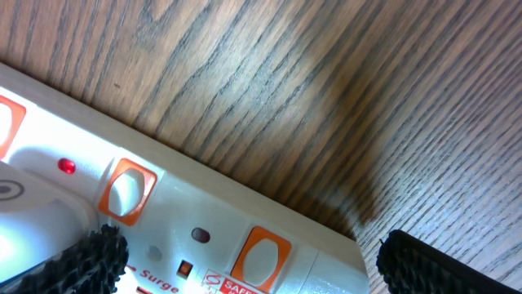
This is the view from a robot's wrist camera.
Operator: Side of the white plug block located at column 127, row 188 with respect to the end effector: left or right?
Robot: Left, judging by the image.
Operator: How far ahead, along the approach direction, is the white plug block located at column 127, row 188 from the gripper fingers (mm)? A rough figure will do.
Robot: 7 millimetres in the pointing direction.
